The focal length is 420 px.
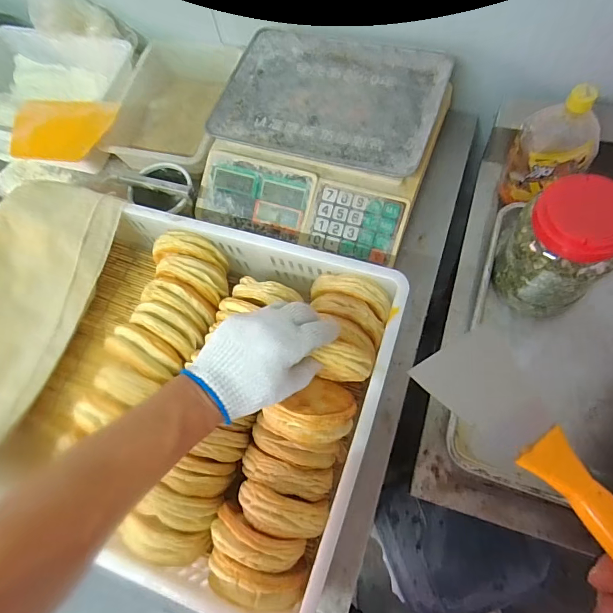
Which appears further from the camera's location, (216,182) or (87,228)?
(216,182)

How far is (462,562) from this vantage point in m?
0.879

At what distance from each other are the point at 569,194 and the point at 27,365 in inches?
29.44

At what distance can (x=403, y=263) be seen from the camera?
0.690 meters

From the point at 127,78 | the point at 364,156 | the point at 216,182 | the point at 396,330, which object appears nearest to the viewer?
the point at 396,330

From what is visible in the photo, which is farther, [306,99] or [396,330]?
[306,99]

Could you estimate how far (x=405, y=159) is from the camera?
611mm

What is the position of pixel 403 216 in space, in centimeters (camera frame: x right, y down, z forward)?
(14.2, -13.2, 62.0)

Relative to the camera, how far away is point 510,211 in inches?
26.46

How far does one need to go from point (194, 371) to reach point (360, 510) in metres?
0.309

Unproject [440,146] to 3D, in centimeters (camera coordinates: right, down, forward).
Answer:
(23.7, -28.4, 74.9)

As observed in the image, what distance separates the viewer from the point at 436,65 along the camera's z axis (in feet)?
2.209

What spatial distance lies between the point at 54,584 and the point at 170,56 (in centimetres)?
94.0

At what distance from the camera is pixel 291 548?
1.454ft

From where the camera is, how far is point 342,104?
0.673 m

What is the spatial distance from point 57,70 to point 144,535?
102.8 cm

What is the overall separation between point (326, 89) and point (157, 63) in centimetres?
43.1

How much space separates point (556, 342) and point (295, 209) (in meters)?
0.445

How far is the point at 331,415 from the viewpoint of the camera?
1.493 feet

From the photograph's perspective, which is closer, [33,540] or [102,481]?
[33,540]

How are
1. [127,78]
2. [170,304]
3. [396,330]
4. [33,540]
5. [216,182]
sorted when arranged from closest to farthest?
[33,540] → [396,330] → [170,304] → [216,182] → [127,78]

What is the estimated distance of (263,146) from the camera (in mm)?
663

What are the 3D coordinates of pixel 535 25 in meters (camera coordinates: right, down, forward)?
(0.356, -0.437, 0.658)
